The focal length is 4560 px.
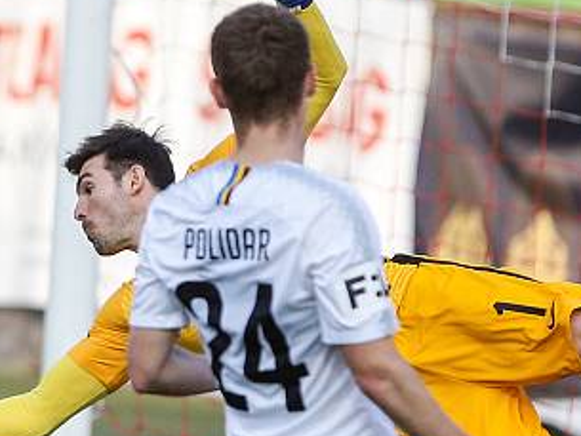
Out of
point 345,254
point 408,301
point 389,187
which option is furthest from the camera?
point 389,187

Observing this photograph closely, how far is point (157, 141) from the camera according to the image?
488 inches

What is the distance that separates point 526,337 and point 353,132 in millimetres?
13975

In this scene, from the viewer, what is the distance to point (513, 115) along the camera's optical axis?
27.8 meters

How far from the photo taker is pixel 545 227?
27504 millimetres

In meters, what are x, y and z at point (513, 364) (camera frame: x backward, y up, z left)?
(-12.87, -0.41, -0.63)

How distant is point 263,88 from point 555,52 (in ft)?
62.1

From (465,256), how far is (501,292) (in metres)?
14.3

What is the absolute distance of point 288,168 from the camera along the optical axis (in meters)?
9.00

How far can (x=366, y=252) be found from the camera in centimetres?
890

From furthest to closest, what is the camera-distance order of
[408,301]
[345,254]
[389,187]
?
[389,187], [408,301], [345,254]

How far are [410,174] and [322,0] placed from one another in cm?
169

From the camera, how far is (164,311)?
9329mm

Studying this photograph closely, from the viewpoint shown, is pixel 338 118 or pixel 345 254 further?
pixel 338 118

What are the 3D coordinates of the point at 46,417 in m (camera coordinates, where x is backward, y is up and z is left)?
(-12.88, -0.57, 0.69)

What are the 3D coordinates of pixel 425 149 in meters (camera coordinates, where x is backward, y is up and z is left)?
(-27.55, 0.41, -0.82)

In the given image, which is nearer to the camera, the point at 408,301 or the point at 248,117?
the point at 248,117

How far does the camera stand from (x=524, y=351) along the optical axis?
1285cm

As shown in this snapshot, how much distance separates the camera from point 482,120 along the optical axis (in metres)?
27.7

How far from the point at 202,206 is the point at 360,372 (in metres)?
0.55

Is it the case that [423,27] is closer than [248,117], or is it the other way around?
[248,117]

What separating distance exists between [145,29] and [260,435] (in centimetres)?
1989

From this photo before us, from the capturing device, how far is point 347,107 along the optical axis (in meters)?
27.3
